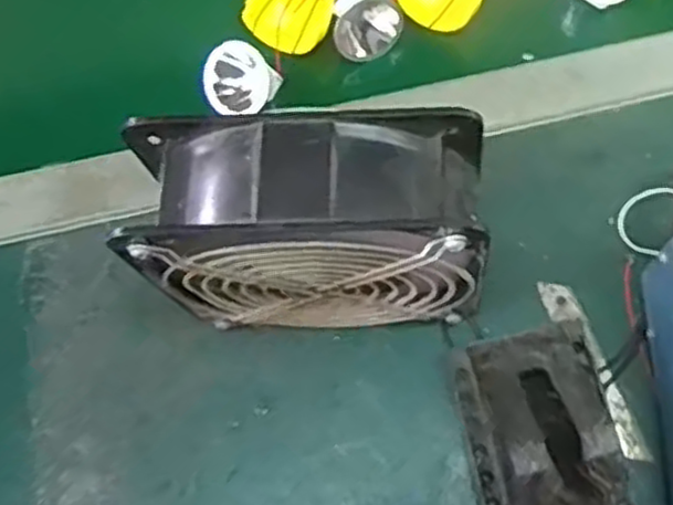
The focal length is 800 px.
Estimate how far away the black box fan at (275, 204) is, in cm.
37.6
